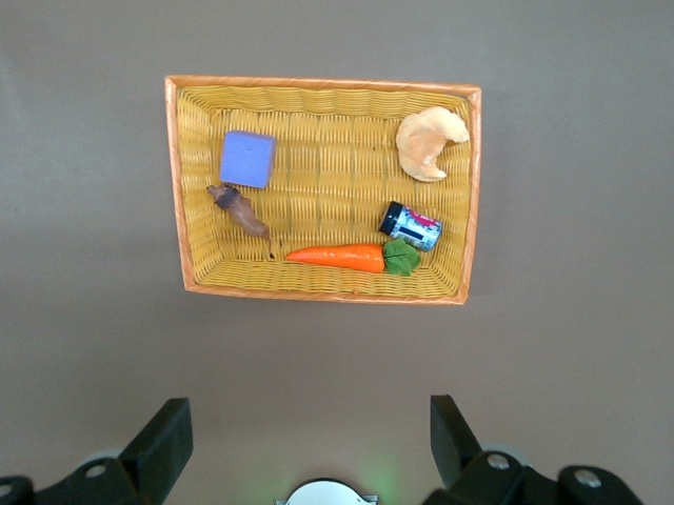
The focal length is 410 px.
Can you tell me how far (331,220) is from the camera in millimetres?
597

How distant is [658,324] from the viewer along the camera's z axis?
0.618 m

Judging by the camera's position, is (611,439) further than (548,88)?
Yes

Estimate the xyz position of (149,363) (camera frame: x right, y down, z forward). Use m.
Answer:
(-0.310, 0.178, 0.660)

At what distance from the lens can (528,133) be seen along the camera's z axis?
0.563m

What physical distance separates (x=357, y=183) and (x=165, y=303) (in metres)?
0.351

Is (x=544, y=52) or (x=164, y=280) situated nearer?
(x=544, y=52)

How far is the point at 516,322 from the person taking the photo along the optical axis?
2.050 ft

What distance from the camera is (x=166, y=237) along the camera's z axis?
2.011ft

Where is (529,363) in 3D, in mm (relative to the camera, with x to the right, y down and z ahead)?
(300, 173, 639)

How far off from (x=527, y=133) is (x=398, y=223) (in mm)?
222

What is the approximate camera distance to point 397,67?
550 millimetres

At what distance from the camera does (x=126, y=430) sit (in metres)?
0.689

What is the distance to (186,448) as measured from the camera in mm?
146

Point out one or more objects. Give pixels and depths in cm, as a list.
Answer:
- yellow tray (316, 97): 52.0 cm

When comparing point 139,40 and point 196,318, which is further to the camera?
point 196,318

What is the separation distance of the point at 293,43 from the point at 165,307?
434mm

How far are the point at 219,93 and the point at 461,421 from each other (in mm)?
506
